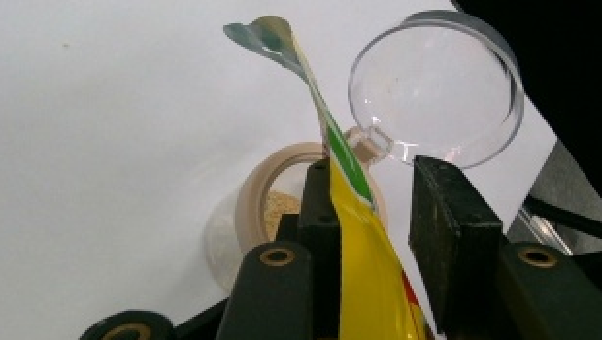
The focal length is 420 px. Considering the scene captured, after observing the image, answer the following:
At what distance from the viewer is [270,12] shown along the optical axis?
35.0 centimetres

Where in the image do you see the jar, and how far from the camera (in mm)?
[261, 212], 199 mm

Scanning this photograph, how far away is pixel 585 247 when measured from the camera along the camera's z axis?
135.8 centimetres

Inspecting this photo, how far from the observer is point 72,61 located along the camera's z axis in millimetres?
277

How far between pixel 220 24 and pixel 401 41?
18.9 cm

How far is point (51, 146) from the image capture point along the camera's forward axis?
257 mm

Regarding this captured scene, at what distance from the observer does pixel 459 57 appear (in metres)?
0.173

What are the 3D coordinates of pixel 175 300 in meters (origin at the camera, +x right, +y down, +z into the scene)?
(-0.075, 0.079, 0.258)

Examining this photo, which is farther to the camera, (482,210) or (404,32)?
(404,32)

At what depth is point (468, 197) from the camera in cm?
8.4

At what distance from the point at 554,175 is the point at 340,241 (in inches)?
63.00

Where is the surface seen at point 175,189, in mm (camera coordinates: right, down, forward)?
(-80, 13, 278)

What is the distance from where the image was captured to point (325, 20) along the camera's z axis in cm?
37.0

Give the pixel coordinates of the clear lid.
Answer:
[435, 90]

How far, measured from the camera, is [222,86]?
313 millimetres

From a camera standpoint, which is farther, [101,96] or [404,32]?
[101,96]

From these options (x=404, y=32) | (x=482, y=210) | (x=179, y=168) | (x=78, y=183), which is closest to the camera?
(x=482, y=210)

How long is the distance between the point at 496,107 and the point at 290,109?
17.8 centimetres

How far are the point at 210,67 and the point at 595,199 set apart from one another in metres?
1.556
